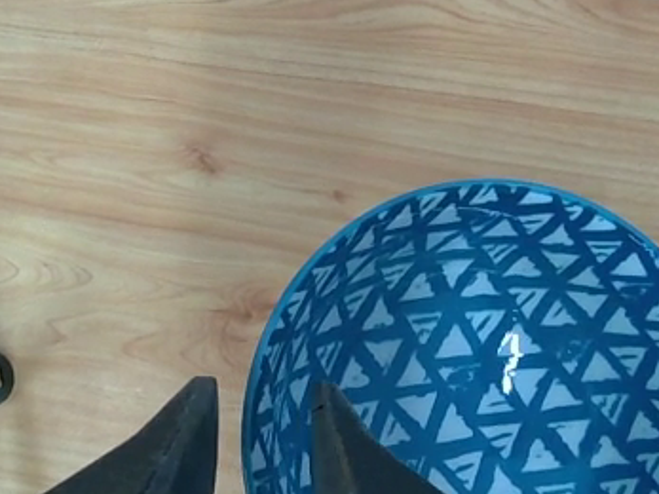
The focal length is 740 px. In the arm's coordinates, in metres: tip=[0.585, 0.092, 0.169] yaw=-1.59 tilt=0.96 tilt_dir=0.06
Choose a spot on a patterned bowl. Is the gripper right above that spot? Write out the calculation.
Patterned bowl: at (509, 335)
Where the gripper would land: (268, 398)
Gap right in the picture ≈ 0.061 m
Gap up in the picture ≈ 0.016 m
Picture right, in the arm's axes = (cos(yaw), sin(yaw)) = (cos(-1.59), sin(-1.59)) = (-0.019, -1.000)
Picture up, in the arm's axes = (-sin(yaw), cos(yaw)) = (1.000, -0.019)
Move = gap right · picture right + gap up · picture up = 0.061 · (-0.019, -1.000) + 0.016 · (1.000, -0.019) = (0.015, -0.061) m
Goal = tip + move = (0.585, 0.092) + (0.015, -0.061) = (0.600, 0.031) m
Length of the move = √(0.015² + (-0.061)²) = 0.063 m
Lined up (within 0.02 m)? 0.063 ≥ 0.02, so no
